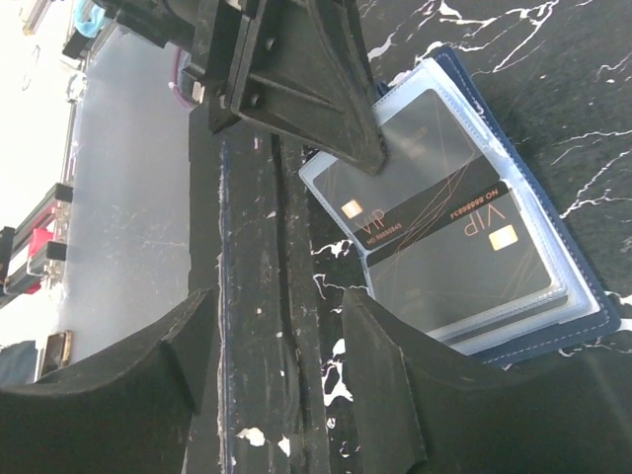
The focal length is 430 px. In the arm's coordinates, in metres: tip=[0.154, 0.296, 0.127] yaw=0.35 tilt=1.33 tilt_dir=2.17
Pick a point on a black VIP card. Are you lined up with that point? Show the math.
Black VIP card: at (461, 267)
Spot straight below the gripper: (433, 330)
Gap right in the image ≈ 0.027 m
Gap up in the image ≈ 0.025 m
Image right, in the arm's axes = (cos(yaw), sin(yaw)) = (cos(0.35), sin(0.35)) = (0.939, 0.343)
Image up, in the arm's axes = (-sin(yaw), cos(yaw)) = (-0.343, 0.939)
Move = gap right × image right + gap up × image up = 0.027 × (0.939, 0.343) + 0.025 × (-0.343, 0.939) = (0.017, 0.033) m
Goal = tip + move = (0.154, 0.296) + (0.017, 0.033) = (0.171, 0.329) m
Distance to move = √(0.017² + 0.033²) = 0.037 m
Lined up (within 0.02 m)? 0.037 ≥ 0.02, so no
